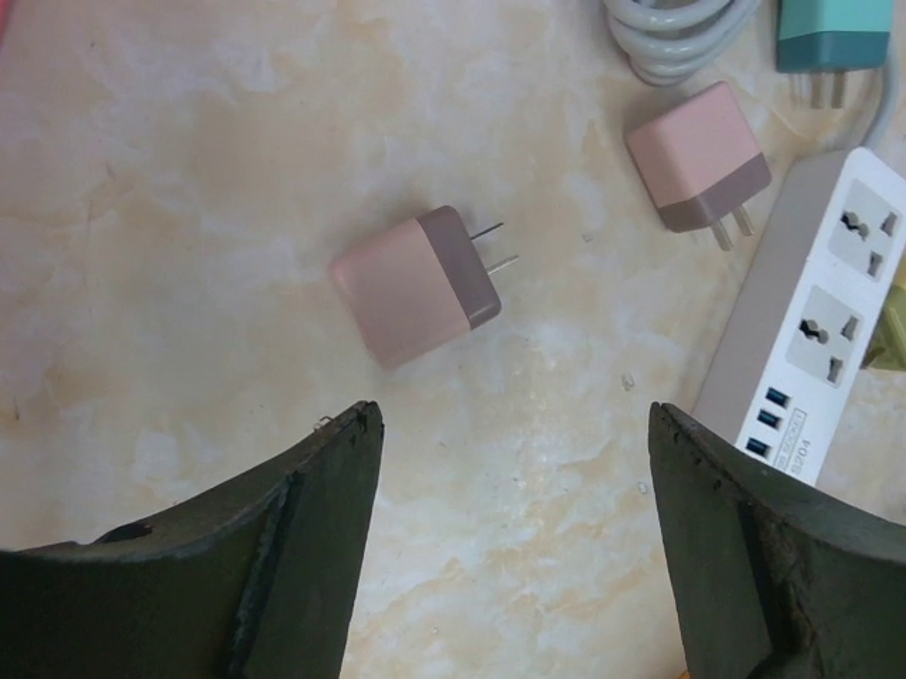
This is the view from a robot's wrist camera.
<question>Do you need to move left to be aligned with the white strip? True or false?</question>
<answer>False</answer>
<question>The pink plug sits on which side of the fingers, left or right?</question>
<answer>left</answer>
<question>Along the gripper's pointing direction, how far is the fingertip plane from the pink plug? In inches, please. A rough figure will do.</question>
<answer>2</answer>
<question>What forward distance along the approach axis separates the fingertips from the white strip? In inches, please. A rough figure will do.</question>
<answer>3</answer>
